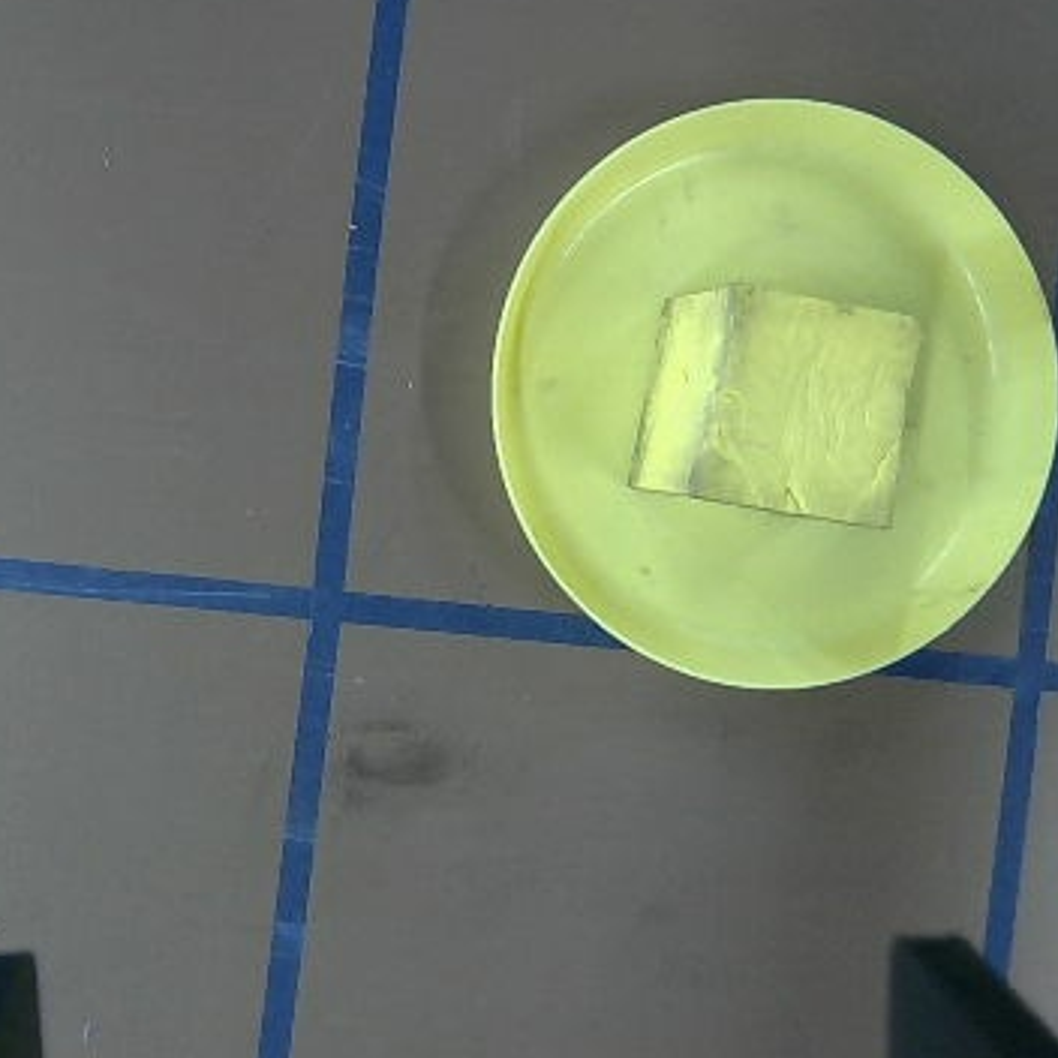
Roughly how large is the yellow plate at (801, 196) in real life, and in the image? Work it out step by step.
Real size ≈ 18.4 cm
Edges: (775, 100), (775, 686)
Apparent size = 686 - 100 = 586 px
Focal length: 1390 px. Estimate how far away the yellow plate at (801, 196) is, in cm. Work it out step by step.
Depth = focal length · real size / apparent size = 1390 · 18.4 / 586 = 43.6 cm
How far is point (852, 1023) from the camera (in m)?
0.459
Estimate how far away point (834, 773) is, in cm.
45.7
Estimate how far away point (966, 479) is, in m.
0.454
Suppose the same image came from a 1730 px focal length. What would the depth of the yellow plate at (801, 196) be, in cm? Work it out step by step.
Depth = focal length · real size / apparent size = 1730 · 18.4 / 586 = 54.3 cm
